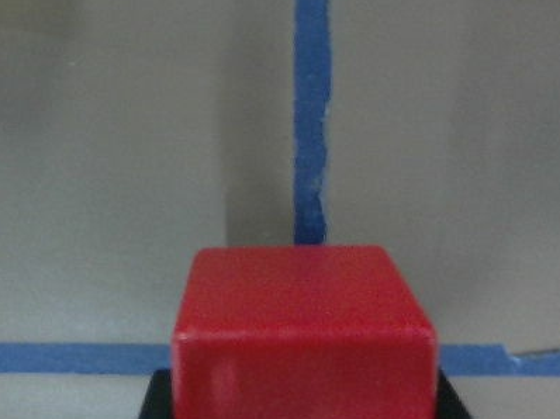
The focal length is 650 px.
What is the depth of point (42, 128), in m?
0.18
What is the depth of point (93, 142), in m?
0.18
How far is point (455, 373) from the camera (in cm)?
18.9
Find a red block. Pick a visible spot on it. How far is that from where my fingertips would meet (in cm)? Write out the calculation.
Where the fingertips would meet: at (294, 402), depth: about 16.0 cm
Red block: at (304, 346), depth: about 12.5 cm
Ahead = object depth - fingertip depth = 12.5 - 16.0 = -3.5 cm
Right of the fingertips: about -0.1 cm
Down from the fingertips: about -2.3 cm
Distance = sqrt(ahead^2 + right^2 + down^2) = sqrt((-3.5)^2 + (-0.1)^2 + (-2.3)^2) = 4.2 cm
